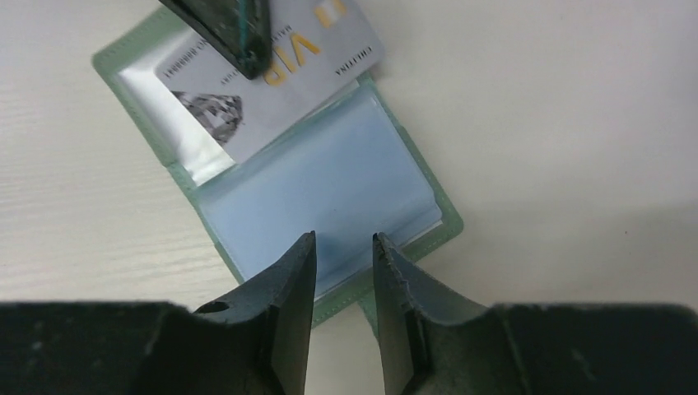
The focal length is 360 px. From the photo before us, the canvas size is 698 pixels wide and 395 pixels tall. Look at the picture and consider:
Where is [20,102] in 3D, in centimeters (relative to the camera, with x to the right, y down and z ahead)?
(-14.8, -4.4, 16.0)

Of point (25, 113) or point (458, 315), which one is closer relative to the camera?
point (458, 315)

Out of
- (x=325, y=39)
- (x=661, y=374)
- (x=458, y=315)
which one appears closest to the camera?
(x=661, y=374)

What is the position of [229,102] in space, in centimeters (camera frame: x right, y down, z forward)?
(-5.4, -4.4, 16.2)

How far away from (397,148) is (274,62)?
68 mm

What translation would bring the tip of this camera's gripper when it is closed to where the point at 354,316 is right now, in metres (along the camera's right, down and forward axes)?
(0.005, 0.042, 0.030)

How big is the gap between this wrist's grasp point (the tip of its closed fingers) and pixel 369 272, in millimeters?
33

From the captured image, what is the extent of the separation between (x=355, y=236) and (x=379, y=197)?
22 millimetres

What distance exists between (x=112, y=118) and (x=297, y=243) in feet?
0.36

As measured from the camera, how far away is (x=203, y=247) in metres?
0.17

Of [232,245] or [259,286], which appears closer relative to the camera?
[259,286]

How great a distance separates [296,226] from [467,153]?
0.299 ft

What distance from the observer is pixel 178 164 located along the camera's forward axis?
16.7 cm

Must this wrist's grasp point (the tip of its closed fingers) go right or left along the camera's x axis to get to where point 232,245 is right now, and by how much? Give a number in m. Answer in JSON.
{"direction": "left", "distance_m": 0.054}

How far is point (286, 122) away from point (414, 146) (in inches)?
2.45

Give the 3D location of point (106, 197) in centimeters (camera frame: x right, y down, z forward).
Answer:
(-11.3, 0.0, 16.6)

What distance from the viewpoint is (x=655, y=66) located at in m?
0.18

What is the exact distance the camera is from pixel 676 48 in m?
0.18

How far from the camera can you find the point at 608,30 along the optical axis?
6.80 inches

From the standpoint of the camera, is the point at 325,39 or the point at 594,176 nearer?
the point at 325,39

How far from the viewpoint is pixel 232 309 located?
0.234 ft

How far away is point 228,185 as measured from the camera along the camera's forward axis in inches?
6.63

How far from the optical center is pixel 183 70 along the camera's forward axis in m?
0.16

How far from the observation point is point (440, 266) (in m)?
0.18

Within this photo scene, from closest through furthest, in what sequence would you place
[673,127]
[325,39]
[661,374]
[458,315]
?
[661,374]
[458,315]
[325,39]
[673,127]

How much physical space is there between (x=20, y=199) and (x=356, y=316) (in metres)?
0.17

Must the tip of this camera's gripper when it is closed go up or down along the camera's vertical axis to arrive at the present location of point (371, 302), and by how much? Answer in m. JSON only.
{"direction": "down", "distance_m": 0.035}
